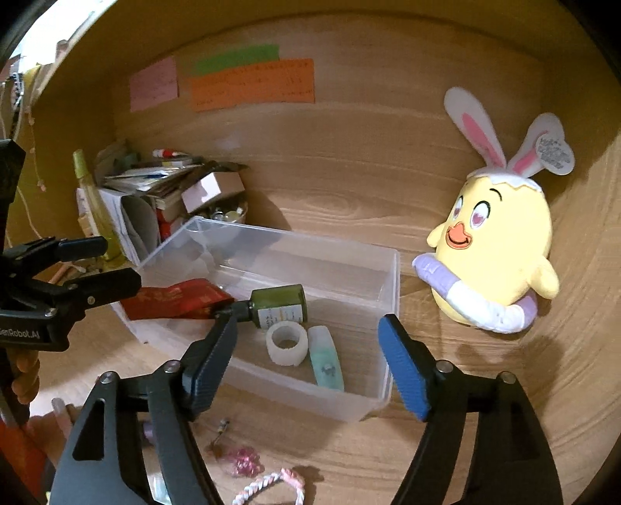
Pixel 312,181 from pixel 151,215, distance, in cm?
25.2cm
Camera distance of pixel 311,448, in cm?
15.0cm
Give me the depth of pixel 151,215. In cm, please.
30.9cm
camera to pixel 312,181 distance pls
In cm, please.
33.8cm
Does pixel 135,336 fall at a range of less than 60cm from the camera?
Yep
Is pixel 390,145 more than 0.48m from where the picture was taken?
Nope
